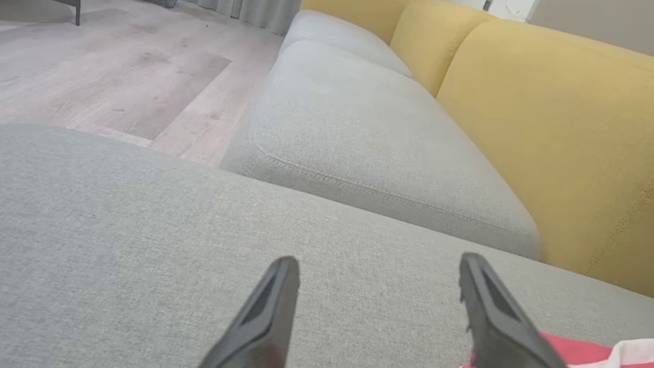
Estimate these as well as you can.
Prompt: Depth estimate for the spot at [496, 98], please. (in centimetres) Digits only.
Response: 112.1

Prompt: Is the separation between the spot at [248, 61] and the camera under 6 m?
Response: Yes.

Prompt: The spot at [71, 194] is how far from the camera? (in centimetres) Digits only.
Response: 33.3

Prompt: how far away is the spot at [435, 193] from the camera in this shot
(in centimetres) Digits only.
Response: 65.1

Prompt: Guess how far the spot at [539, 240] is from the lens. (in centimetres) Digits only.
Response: 70.9

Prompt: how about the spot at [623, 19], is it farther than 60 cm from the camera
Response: Yes.

